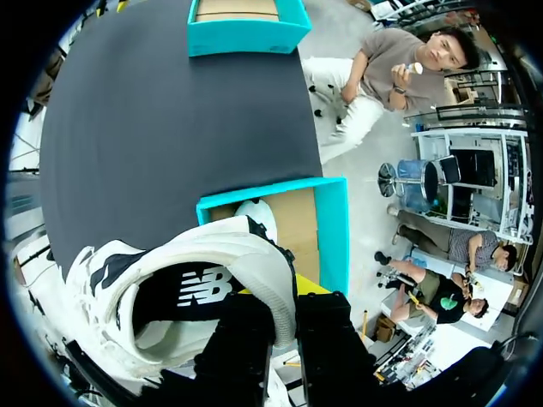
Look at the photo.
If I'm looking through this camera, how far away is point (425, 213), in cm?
About 179.7 cm
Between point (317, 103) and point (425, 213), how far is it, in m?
About 2.029 m
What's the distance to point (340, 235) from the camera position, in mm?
About 406 mm
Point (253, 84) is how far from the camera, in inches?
About 15.8 in
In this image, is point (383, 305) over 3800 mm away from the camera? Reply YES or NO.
NO
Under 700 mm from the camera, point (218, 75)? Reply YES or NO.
YES
